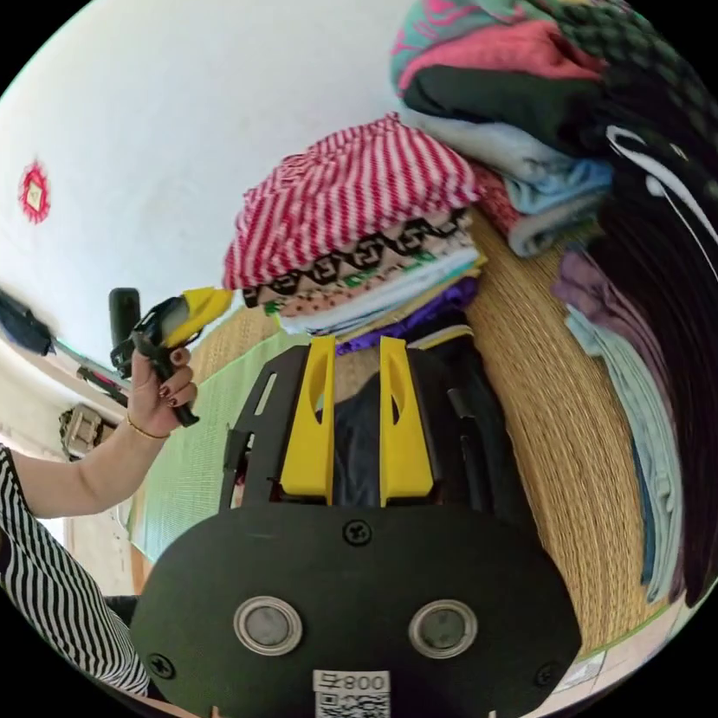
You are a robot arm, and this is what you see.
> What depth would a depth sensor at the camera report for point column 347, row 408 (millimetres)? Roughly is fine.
339 millimeters.
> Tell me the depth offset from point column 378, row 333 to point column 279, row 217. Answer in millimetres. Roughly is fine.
-136 millimeters.
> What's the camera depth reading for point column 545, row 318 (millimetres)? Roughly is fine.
243 millimeters.
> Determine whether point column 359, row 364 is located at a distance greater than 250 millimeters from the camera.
Yes.
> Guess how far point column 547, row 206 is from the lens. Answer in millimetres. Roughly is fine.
214 millimeters.
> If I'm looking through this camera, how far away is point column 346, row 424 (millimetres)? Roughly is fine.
334 millimeters.
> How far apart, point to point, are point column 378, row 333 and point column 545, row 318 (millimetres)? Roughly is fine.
234 millimeters.
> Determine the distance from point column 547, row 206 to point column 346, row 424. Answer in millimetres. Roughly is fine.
402 millimeters.
